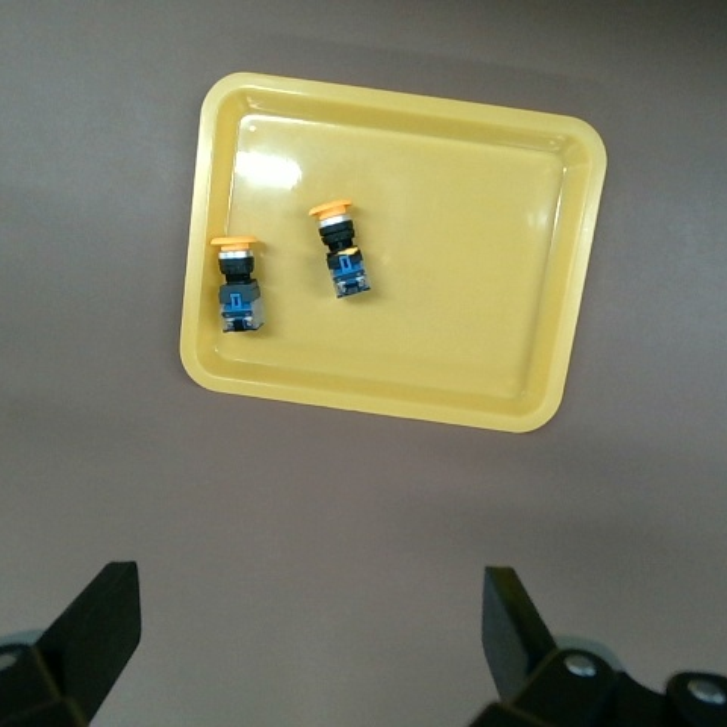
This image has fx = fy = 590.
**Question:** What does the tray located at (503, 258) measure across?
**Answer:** I'd say 34 centimetres.

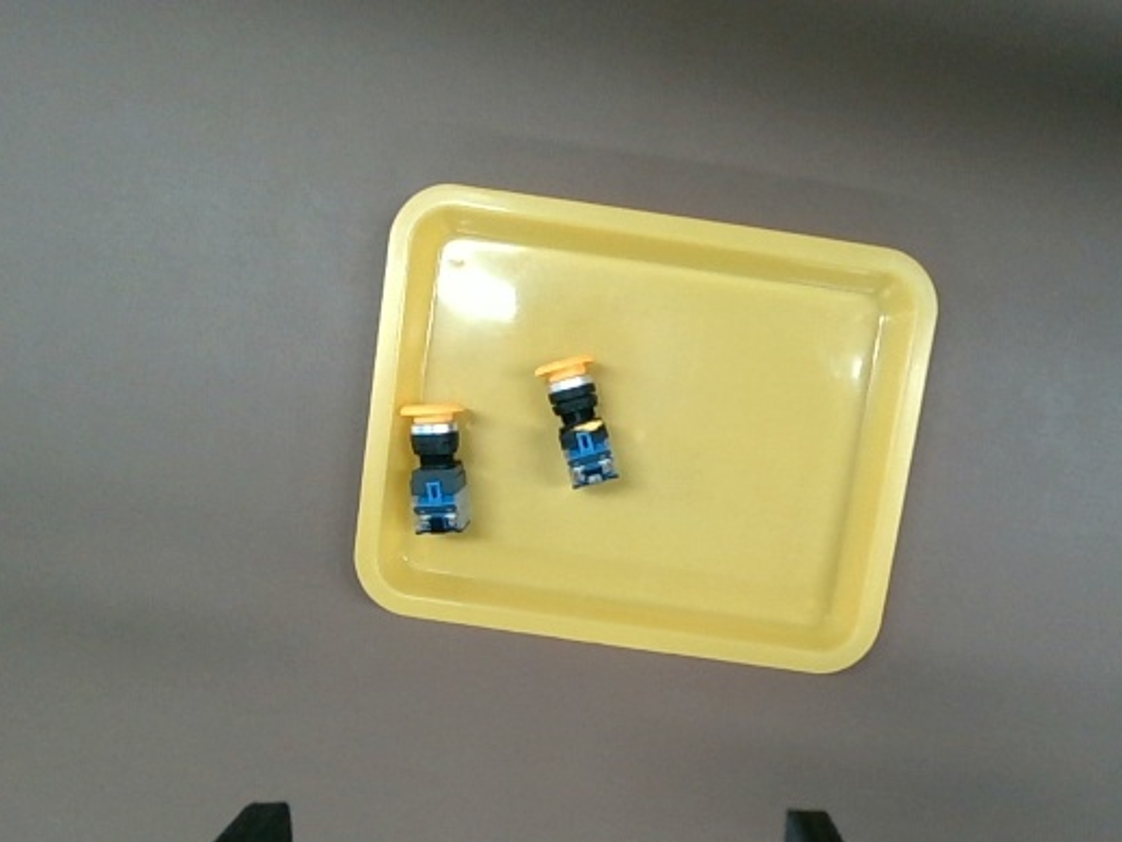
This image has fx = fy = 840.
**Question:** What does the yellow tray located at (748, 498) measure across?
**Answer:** I'd say 34 centimetres.

